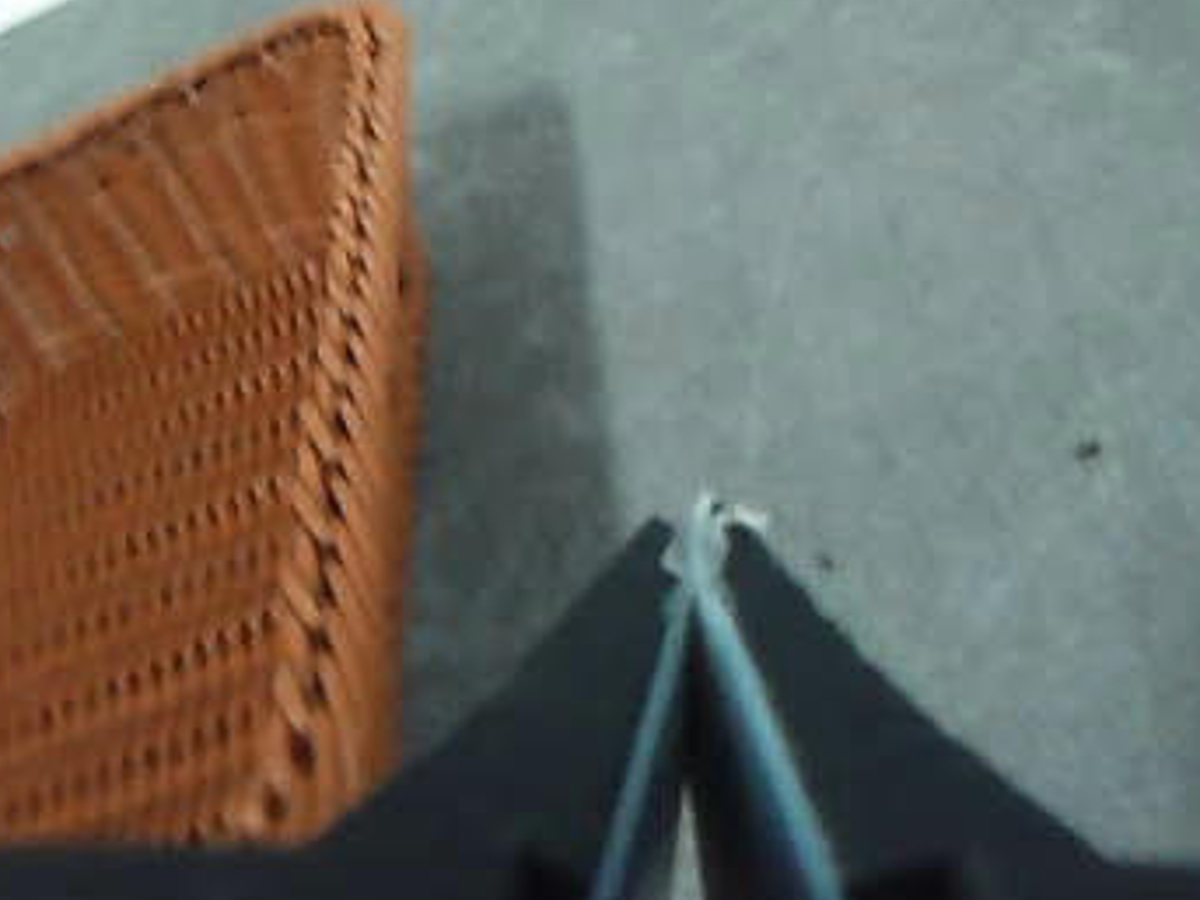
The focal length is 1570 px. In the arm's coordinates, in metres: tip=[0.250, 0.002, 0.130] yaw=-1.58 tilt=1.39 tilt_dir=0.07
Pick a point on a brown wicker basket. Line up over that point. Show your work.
Brown wicker basket: at (54, 499)
Spot straight below the gripper: below the image
Offset right in the image ≈ -0.216 m
Offset up in the image ≈ 0.199 m
Image right, in the arm's axes = (cos(yaw), sin(yaw)) = (cos(-1.58), sin(-1.58)) = (-0.009, -1.000)
Image up, in the arm's axes = (-sin(yaw), cos(yaw)) = (1.000, -0.009)
Move = offset right × image right + offset up × image up = -0.216 × (-0.009, -1.000) + 0.199 × (1.000, -0.009) = (0.201, 0.214) m
Goal = tip + move = (0.250, 0.002) + (0.201, 0.214) = (0.451, 0.216) m
Length of the move = √(0.201² + 0.214²) = 0.294 m
Lined up to begin with (within 0.02 m)? 0.294 ≥ 0.02, so no
